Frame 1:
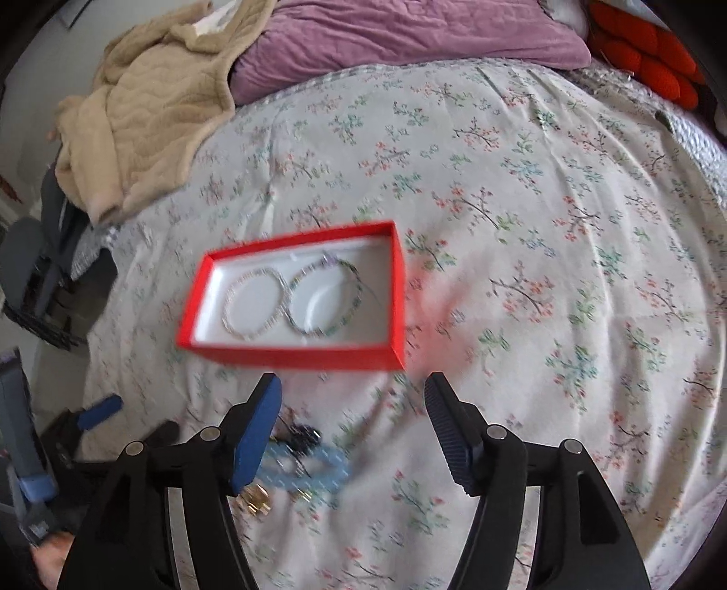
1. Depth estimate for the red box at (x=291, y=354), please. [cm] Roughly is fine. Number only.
18
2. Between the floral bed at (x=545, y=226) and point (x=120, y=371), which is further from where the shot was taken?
point (x=120, y=371)
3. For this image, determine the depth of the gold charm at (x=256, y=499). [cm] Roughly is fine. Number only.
18
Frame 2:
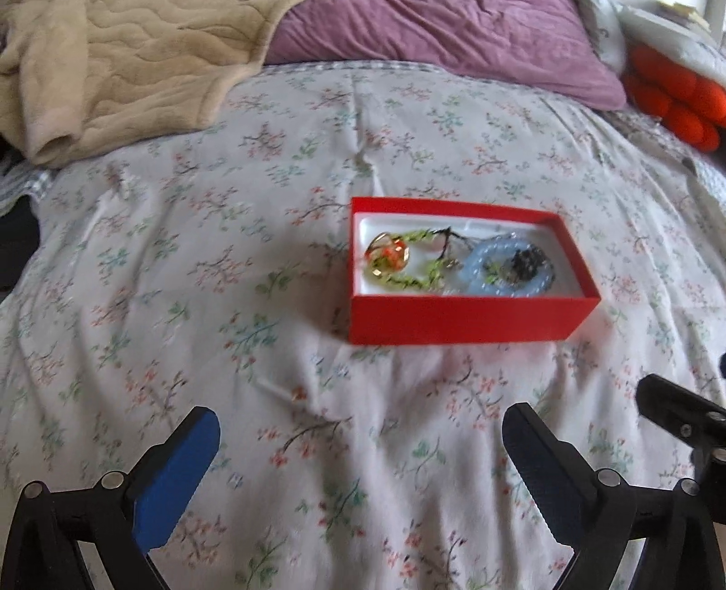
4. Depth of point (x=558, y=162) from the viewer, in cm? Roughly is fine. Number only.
37
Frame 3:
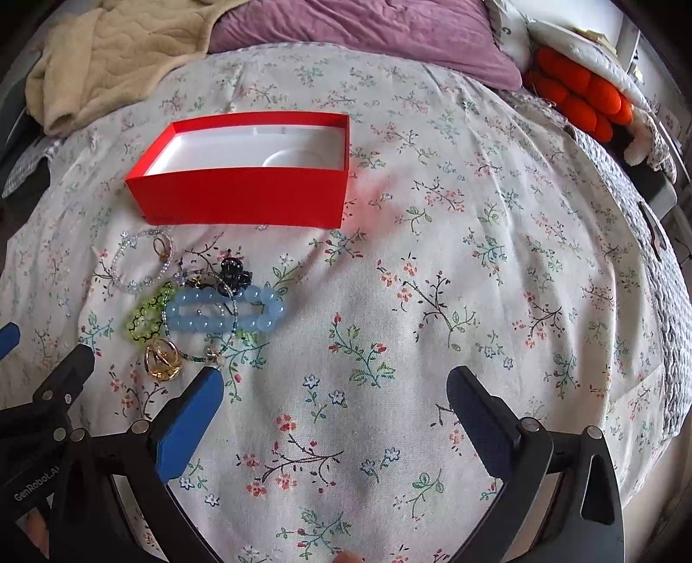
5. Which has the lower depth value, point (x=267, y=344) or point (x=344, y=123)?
point (x=267, y=344)
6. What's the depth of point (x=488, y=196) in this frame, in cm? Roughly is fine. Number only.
24
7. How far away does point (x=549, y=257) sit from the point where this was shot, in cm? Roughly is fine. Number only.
20
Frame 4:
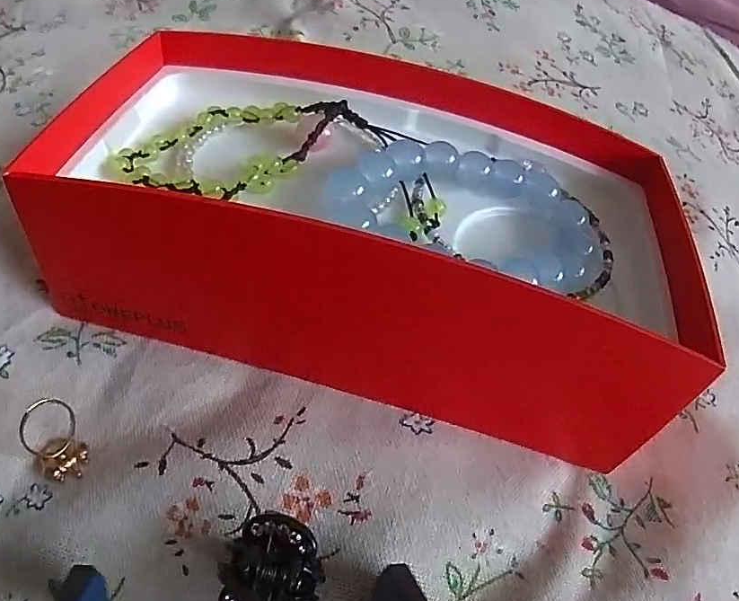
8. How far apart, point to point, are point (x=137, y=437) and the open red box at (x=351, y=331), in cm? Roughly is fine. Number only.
6
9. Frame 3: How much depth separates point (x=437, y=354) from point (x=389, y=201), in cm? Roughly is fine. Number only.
6
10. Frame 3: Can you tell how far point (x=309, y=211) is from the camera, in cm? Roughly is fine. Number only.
19
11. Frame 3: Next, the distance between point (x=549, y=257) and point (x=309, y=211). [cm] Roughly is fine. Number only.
24
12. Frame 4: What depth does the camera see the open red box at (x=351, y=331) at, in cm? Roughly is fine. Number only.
13
